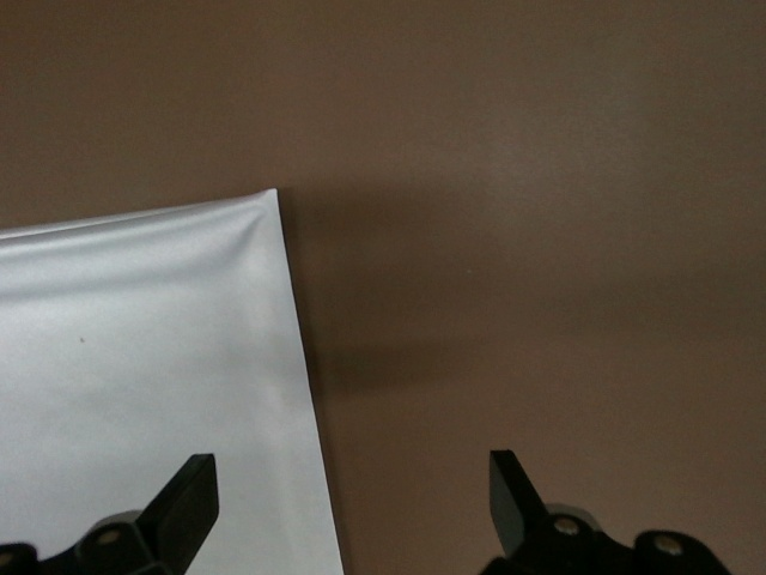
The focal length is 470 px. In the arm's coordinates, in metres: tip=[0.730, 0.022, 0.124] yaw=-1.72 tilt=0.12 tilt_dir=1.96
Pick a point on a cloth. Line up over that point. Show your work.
Cloth: pixel (144, 334)
Going straight down, the gripper lands at: (388, 347)
Offset right in the picture ≈ -0.161 m
Offset up in the picture ≈ 0.006 m
Picture right, in the arm's axes = (cos(yaw), sin(yaw)) = (cos(-1.72), sin(-1.72)) = (-0.149, -0.989)
Picture up, in the arm's axes = (-sin(yaw), cos(yaw)) = (0.989, -0.149)
Move = offset right × picture right + offset up × picture up = -0.161 × (-0.149, -0.989) + 0.006 × (0.989, -0.149) = (0.030, 0.158) m
Target = tip + move = (0.730, 0.022) + (0.030, 0.158) = (0.760, 0.180) m
Length of the move = √(0.030² + 0.158²) = 0.161 m
Lined up already (within 0.02 m)? 0.161 ≥ 0.02, so no
